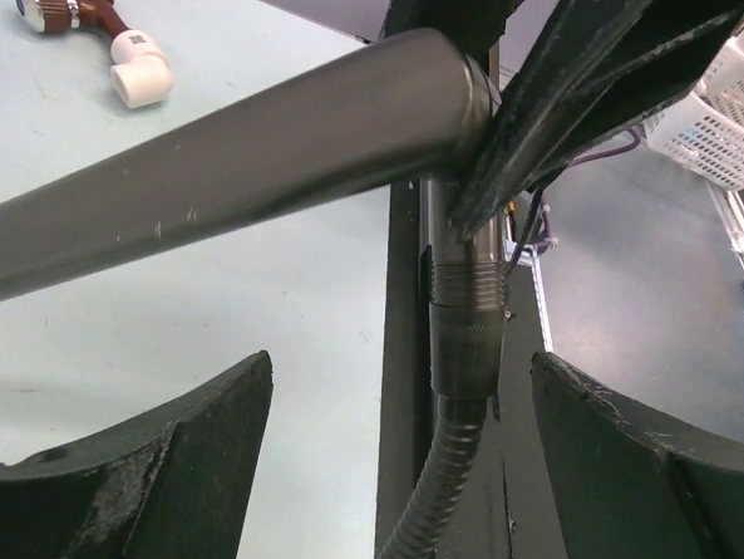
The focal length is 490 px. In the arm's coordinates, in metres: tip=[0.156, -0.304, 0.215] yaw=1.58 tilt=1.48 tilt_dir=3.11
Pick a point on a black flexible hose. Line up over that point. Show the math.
Black flexible hose: pixel (417, 534)
Spot straight below the gripper: (280, 504)
Gap right in the picture ≈ 0.017 m
Gap up in the picture ≈ -0.043 m
Picture right, in the arm's axes = (cos(yaw), sin(yaw)) = (cos(1.58), sin(1.58)) = (-0.009, 1.000)
Picture up, in the arm's axes = (-sin(yaw), cos(yaw)) = (-1.000, -0.009)
Move = gap right × picture right + gap up × picture up = 0.017 × (-0.009, 1.000) + (-0.043) × (-1.000, -0.009) = (0.043, 0.017) m
New position = tip + move = (0.156, -0.304) + (0.043, 0.017) = (0.199, -0.287) m
Distance to move = √(0.043² + 0.017²) = 0.046 m
Lined up already (within 0.02 m)? 0.046 ≥ 0.02, so no
